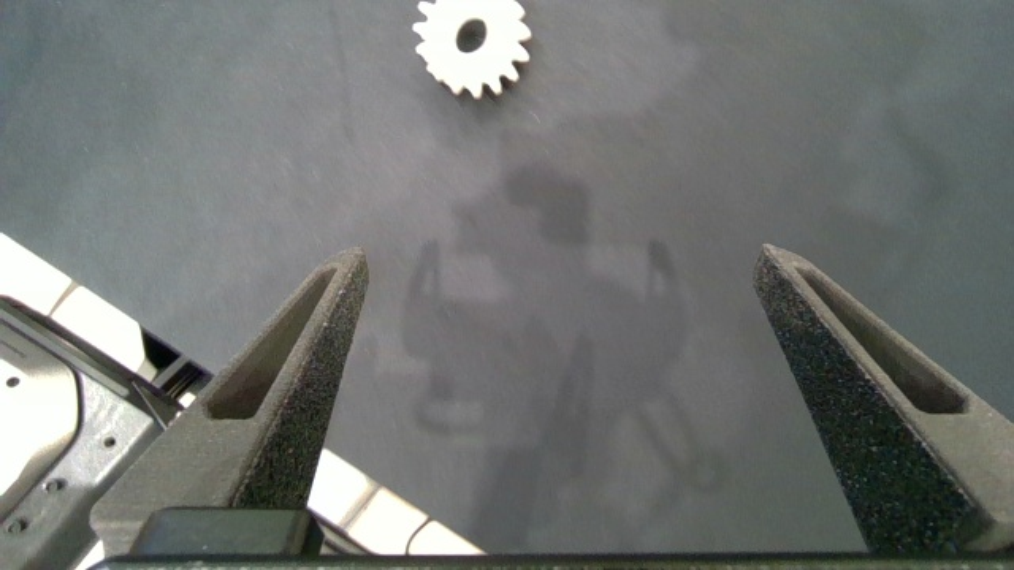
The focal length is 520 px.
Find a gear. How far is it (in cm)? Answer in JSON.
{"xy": [472, 32], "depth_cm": 21.6}
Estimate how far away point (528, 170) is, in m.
0.227
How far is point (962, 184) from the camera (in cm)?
21.9
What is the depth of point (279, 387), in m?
0.082
